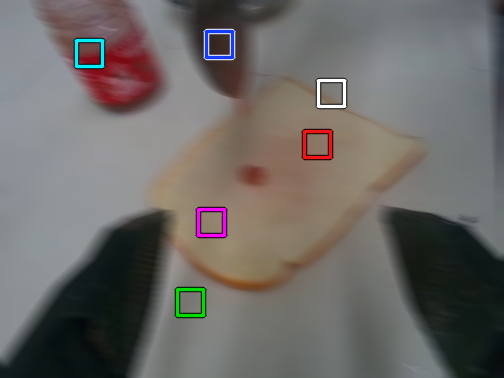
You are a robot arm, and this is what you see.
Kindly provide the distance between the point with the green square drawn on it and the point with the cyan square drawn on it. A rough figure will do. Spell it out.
Seventeen centimetres.
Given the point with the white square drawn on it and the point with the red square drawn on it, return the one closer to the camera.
The point with the red square drawn on it.
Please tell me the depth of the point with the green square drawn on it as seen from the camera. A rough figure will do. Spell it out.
Fifteen centimetres.
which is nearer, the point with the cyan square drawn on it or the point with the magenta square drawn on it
The point with the magenta square drawn on it.
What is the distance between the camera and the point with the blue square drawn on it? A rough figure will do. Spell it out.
Fifteen centimetres.
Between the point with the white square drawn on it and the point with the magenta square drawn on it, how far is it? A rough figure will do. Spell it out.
Thirteen centimetres.
